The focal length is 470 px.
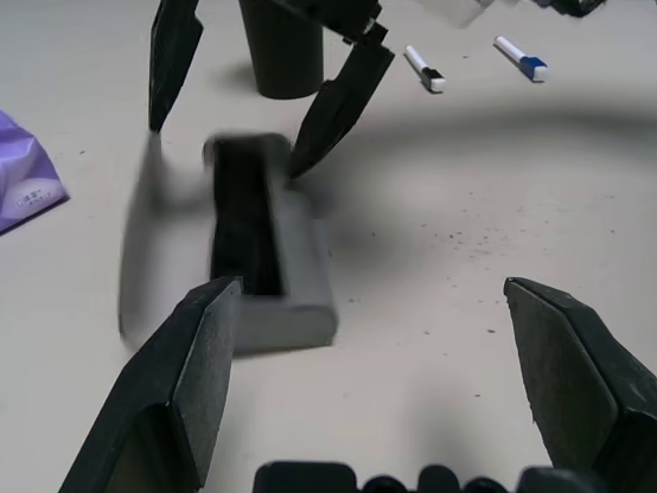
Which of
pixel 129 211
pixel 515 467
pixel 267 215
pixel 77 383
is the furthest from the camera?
pixel 129 211

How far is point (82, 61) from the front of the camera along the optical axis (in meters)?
0.523

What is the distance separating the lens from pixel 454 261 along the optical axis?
0.230 metres

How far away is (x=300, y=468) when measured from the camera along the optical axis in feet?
0.194

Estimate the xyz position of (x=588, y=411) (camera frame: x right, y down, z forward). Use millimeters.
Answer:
(45, 29, 80)

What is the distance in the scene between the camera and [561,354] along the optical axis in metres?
0.091

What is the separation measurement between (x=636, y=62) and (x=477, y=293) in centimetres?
34.1

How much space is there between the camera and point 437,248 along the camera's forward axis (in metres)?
0.239

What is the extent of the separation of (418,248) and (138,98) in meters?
0.318

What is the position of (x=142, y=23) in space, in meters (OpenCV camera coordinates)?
(-0.260, -0.314, 0.643)

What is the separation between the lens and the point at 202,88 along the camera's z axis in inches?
17.05

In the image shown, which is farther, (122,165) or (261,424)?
(122,165)

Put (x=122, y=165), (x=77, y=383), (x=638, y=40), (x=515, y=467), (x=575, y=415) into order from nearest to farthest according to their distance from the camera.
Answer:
(x=575, y=415) → (x=515, y=467) → (x=77, y=383) → (x=122, y=165) → (x=638, y=40)

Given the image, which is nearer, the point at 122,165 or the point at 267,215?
the point at 267,215

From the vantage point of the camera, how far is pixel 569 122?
1.092 ft

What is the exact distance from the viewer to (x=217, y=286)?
112 millimetres

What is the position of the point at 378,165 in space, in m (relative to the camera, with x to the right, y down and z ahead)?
(0.033, -0.053, 0.305)

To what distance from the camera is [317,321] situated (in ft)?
0.614

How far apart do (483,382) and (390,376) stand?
0.035 metres

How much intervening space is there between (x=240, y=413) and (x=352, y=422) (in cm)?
4.3

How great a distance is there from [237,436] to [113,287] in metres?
0.111
